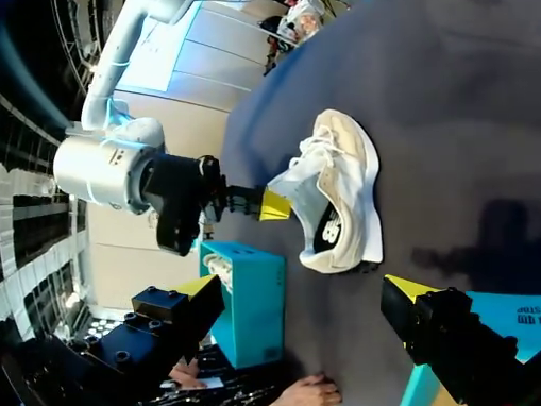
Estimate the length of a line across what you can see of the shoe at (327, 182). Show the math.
Real span ≈ 20.5 cm
Opposite edges: (309, 139), (362, 260)
Apparent span = √((362 - 309)² + (260 - 139)²) = 132 px
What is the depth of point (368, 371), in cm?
29.7
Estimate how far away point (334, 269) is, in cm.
29.9
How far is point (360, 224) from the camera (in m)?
0.31
